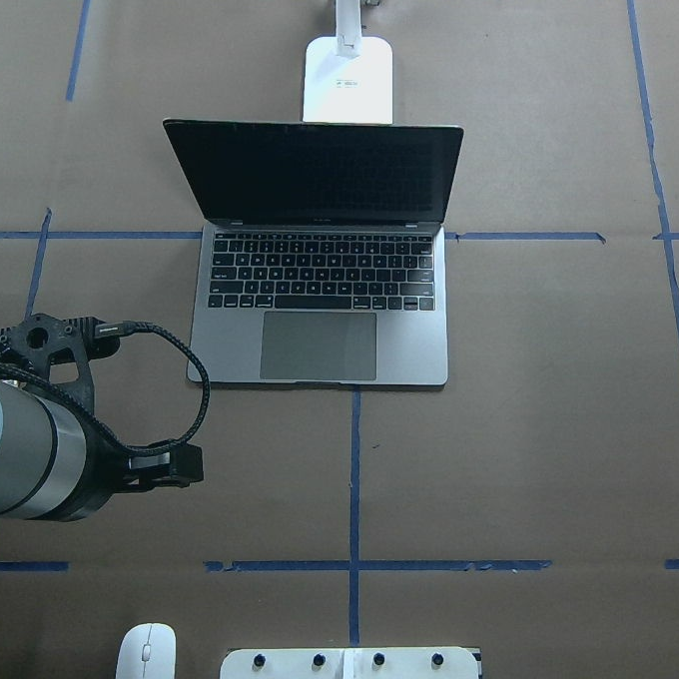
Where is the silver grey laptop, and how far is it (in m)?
(323, 256), 0.877 m
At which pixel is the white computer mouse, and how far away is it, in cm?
(147, 649), 70.5 cm
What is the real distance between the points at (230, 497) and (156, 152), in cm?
47.1
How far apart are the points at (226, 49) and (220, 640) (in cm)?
77.4
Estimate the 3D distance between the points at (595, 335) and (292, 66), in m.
0.558
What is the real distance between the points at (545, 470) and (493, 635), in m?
0.184
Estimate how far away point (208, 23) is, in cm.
101.9
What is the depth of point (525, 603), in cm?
74.3
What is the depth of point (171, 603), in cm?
73.9
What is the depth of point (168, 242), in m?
0.892
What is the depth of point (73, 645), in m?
0.727
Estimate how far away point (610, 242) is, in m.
0.896
